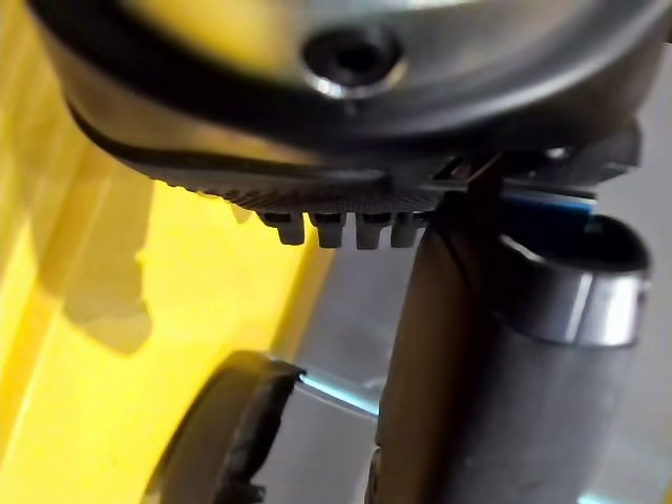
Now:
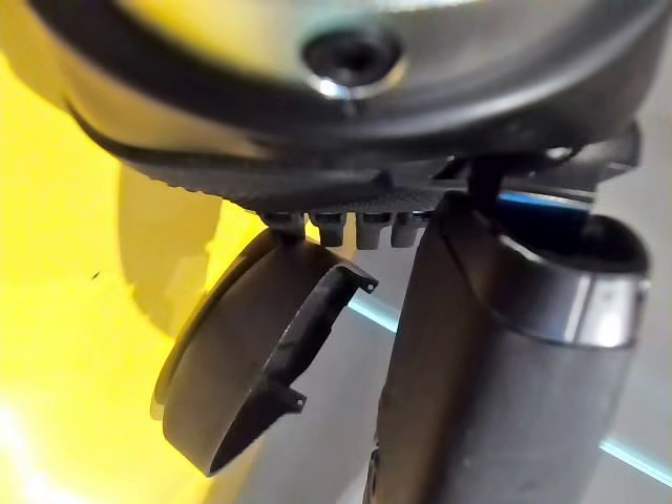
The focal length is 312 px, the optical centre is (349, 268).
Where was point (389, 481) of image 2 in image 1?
on the gripper
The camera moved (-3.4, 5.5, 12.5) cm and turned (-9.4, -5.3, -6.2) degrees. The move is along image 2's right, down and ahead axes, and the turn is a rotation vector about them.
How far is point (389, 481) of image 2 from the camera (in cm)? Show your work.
In image 1: it moves with the camera, so can't triangulate
Depth by eye ≈ 7.5 cm
